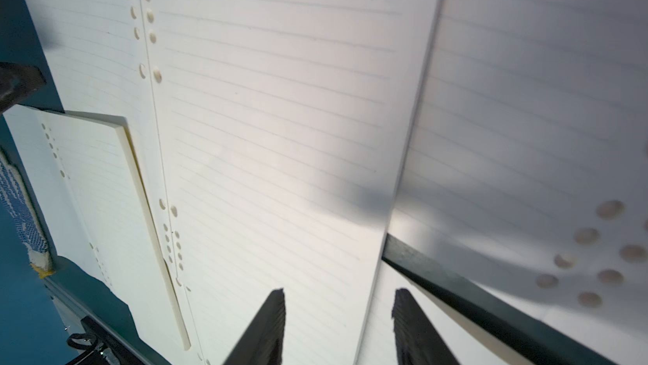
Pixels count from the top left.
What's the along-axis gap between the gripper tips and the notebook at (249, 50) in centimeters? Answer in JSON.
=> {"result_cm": 6.1}
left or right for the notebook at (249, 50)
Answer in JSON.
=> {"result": "left"}
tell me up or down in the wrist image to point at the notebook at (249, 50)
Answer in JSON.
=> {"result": "up"}
